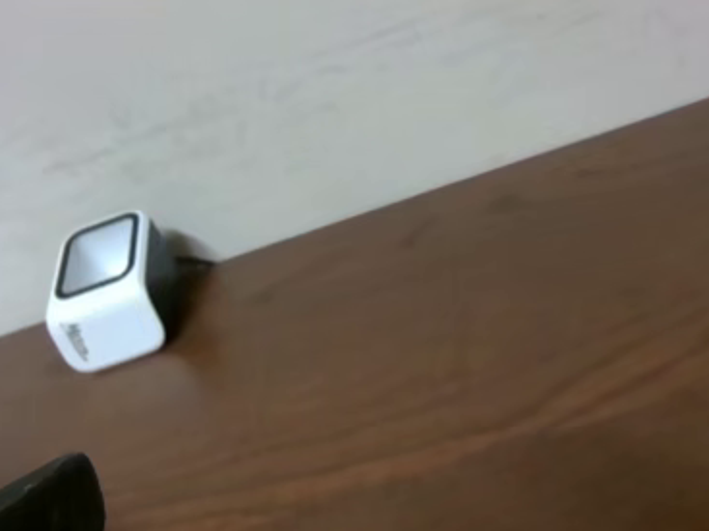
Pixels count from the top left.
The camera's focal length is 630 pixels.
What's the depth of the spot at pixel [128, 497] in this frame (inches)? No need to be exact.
about 15 inches
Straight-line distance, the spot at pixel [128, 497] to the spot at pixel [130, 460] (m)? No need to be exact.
about 0.03 meters
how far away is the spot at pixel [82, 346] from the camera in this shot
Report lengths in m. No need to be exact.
about 0.51 meters
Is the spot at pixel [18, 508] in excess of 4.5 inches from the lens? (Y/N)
N
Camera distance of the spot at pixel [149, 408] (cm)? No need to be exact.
about 46 centimeters
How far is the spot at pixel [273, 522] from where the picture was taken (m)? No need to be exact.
about 0.32 meters
